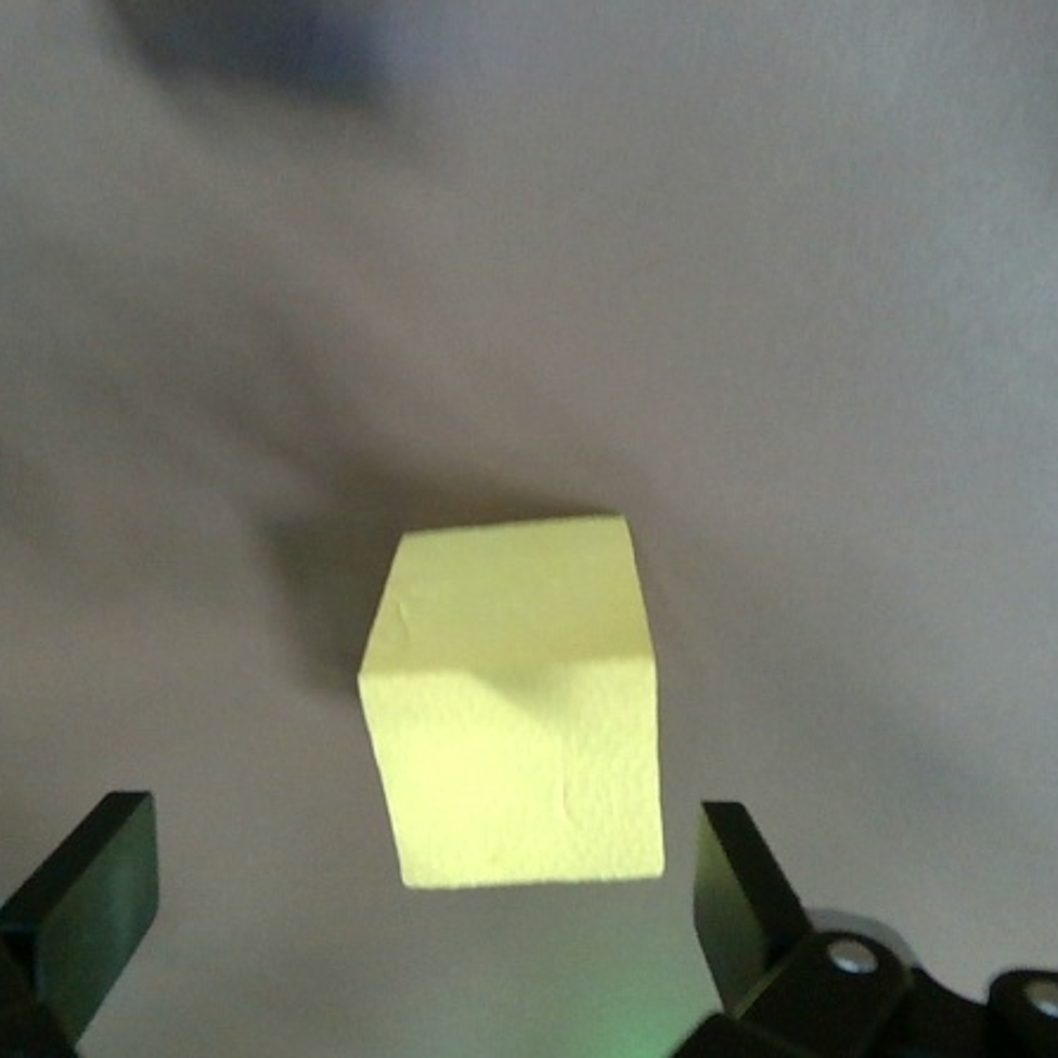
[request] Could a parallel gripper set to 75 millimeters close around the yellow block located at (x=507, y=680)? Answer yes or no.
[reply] Yes.
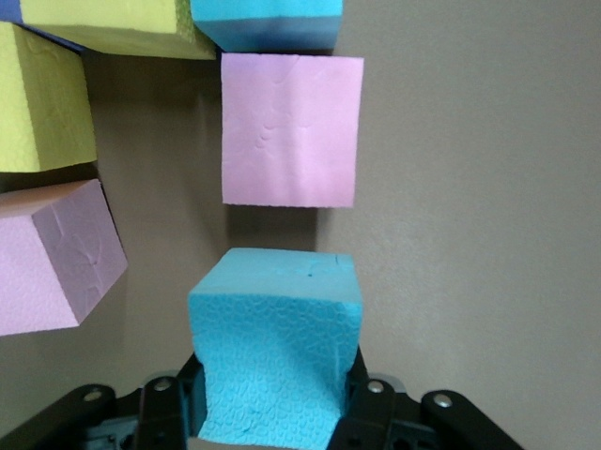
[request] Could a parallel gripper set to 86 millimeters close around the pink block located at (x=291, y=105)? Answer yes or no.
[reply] Yes.
